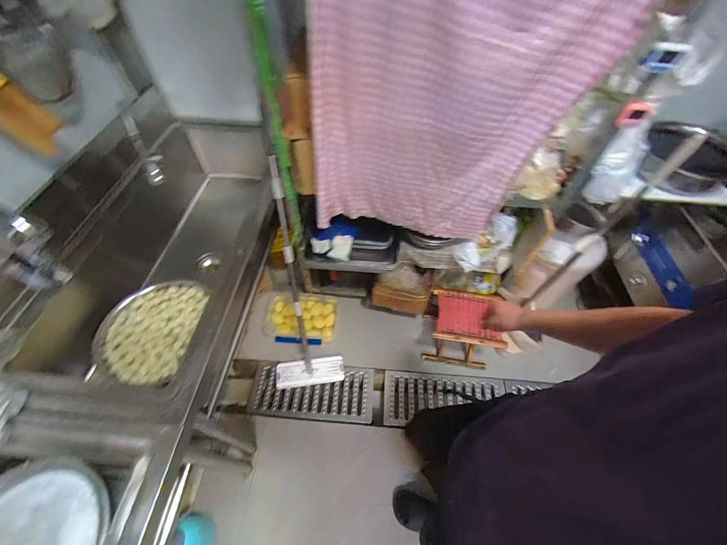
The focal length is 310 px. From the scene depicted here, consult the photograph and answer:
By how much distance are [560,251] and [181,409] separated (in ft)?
5.34

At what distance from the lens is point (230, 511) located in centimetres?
125.8

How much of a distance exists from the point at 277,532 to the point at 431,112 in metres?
1.64

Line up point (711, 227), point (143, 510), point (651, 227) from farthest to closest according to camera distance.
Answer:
point (651, 227)
point (711, 227)
point (143, 510)

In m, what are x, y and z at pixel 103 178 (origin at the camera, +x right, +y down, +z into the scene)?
(-1.064, -0.385, 1.284)

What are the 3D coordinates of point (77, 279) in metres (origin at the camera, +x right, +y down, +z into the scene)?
(-1.162, 0.028, 1.271)

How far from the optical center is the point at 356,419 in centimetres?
147.5

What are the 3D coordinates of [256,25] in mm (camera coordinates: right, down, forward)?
(-238, -550, 698)

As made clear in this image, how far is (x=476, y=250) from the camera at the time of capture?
1330mm

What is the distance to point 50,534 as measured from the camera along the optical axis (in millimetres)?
678

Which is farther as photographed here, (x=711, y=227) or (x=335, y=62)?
(x=711, y=227)

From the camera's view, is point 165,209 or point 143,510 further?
point 165,209

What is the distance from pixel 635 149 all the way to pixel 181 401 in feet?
5.04

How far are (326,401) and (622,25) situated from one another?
1.67 meters

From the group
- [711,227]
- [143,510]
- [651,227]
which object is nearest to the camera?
[143,510]

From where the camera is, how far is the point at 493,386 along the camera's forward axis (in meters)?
1.59

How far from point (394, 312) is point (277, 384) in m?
0.72

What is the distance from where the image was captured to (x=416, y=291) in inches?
60.03

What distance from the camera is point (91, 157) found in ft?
3.98

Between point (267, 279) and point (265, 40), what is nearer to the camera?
point (265, 40)

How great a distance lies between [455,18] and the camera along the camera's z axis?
72.2cm

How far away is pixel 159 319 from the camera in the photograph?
1.02 m

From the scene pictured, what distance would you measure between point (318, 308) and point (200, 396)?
68.8 centimetres
